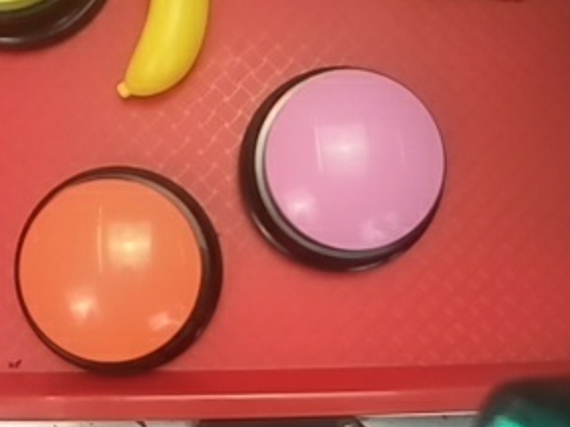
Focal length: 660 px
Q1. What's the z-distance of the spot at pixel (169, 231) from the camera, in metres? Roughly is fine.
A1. Around 0.26 m.

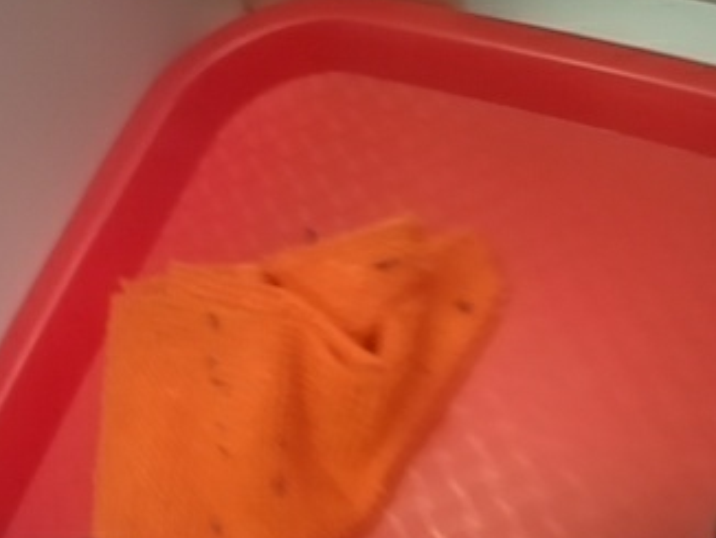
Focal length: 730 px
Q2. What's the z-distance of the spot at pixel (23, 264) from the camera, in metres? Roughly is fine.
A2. Around 0.20 m.

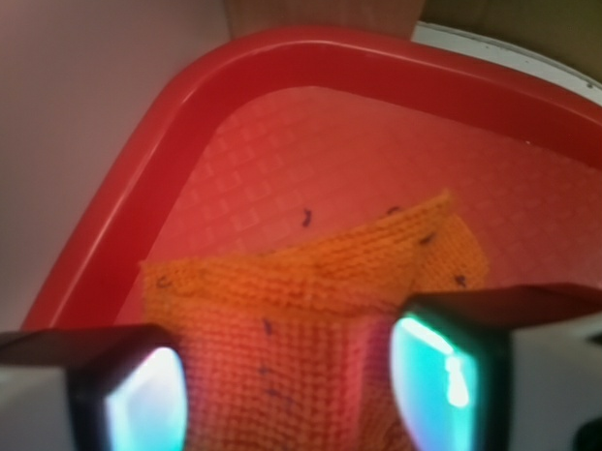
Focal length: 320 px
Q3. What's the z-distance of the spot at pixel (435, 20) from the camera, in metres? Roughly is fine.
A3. Around 0.14 m.

